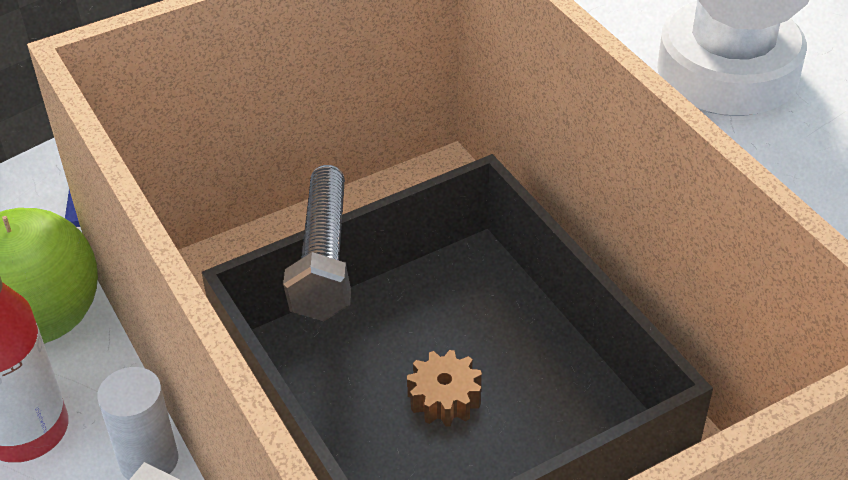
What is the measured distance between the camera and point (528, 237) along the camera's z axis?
742 millimetres

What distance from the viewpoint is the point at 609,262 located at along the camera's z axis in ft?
2.38

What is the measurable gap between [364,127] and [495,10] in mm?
119

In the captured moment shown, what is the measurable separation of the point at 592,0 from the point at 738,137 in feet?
0.59

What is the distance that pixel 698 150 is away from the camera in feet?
1.98

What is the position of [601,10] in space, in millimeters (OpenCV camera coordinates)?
(132, -171, 958)

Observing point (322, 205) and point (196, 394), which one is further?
point (322, 205)

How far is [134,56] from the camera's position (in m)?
0.68

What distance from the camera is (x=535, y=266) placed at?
748mm

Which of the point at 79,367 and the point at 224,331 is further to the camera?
the point at 79,367

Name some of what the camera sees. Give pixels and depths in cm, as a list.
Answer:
- cylinder (137,420): 63.2 cm
- bin (481,305): 74.5 cm

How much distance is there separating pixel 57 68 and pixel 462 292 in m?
0.26

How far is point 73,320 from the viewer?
2.347 feet

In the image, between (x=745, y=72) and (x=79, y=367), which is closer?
(x=79, y=367)

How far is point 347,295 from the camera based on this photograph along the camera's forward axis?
2.135 ft

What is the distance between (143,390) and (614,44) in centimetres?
29.2

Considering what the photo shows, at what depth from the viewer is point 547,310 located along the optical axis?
74.1 centimetres

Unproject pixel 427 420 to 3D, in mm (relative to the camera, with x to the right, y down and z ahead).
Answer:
(2, 96, 685)
